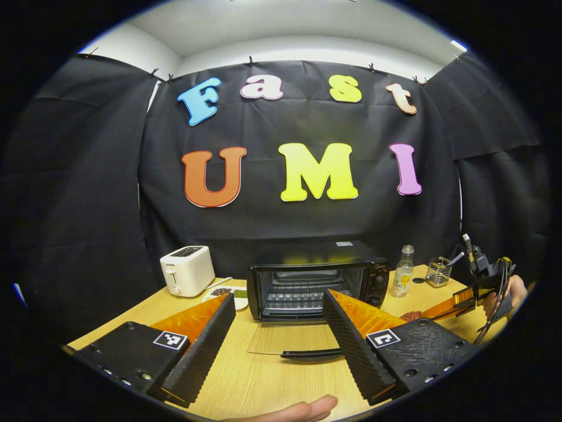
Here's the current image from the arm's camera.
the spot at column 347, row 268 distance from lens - 36 cm
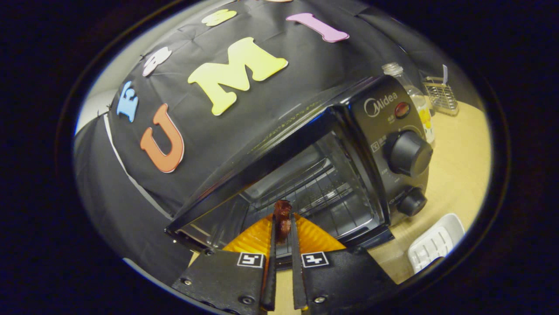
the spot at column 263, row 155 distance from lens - 10 cm
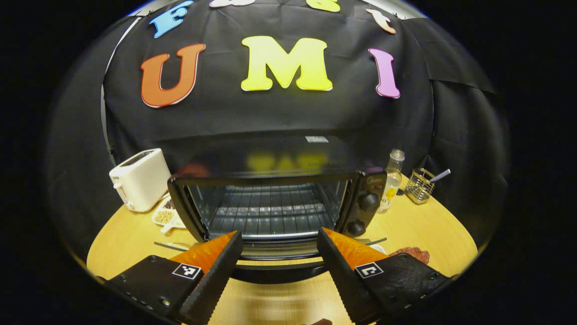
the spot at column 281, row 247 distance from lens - 26 cm
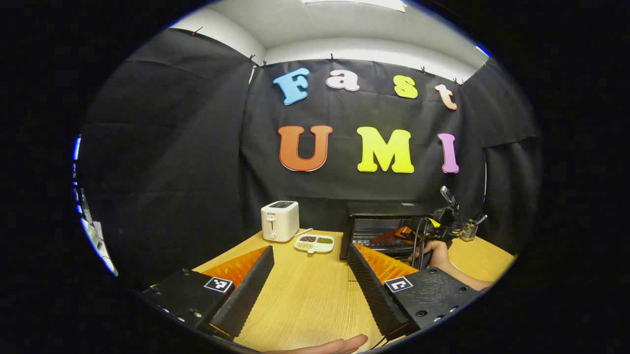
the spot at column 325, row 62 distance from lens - 84 cm
